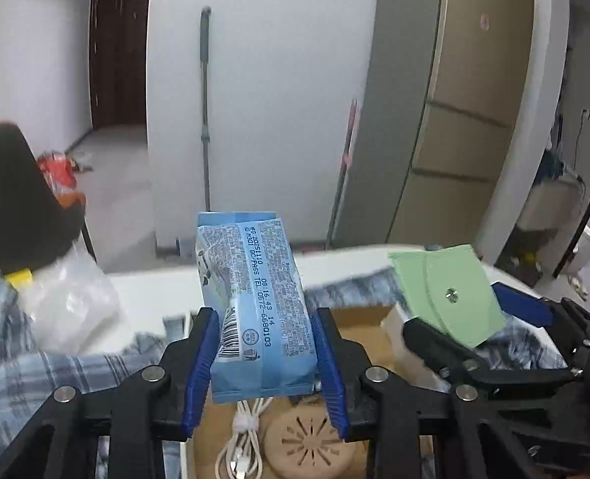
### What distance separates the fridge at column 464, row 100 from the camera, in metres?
0.858

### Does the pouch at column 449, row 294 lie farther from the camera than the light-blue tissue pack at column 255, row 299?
Yes.

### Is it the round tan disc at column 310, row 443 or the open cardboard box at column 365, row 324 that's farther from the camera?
open cardboard box

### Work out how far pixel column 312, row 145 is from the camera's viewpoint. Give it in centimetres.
135.3

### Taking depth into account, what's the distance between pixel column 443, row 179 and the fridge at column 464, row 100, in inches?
12.2

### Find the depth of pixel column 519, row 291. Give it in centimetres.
17.7

